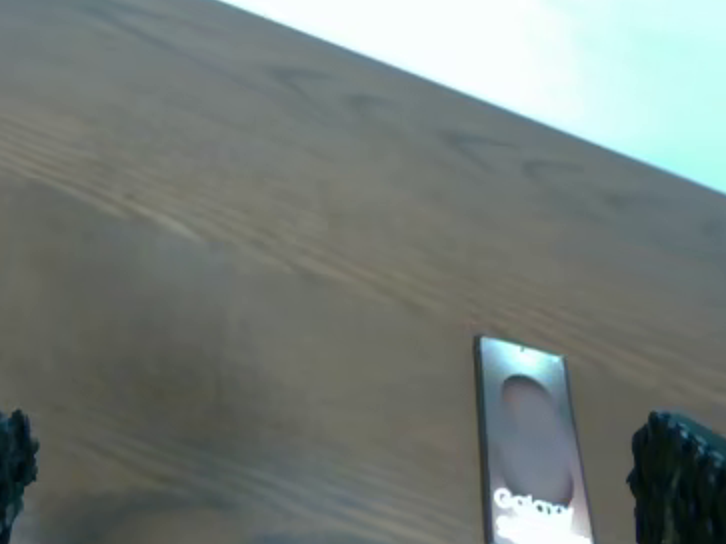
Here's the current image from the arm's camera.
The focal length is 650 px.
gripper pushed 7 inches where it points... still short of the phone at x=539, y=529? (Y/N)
Y
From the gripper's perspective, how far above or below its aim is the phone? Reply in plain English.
Offset is 11.6 inches down.
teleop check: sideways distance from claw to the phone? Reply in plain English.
5.3 inches to the right.
